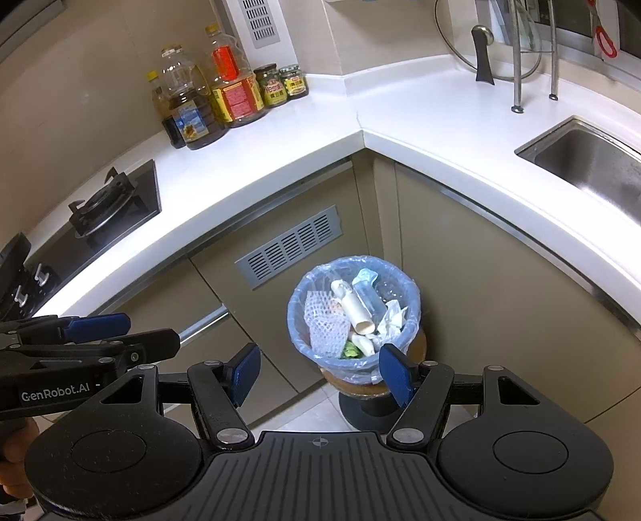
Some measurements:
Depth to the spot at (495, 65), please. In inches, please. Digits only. 26.0
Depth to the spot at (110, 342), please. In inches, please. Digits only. 4.8
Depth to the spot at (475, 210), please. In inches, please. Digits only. 15.8
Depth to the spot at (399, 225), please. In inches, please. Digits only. 24.9
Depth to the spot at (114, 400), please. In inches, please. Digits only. 2.5
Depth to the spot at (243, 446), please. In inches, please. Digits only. 2.1
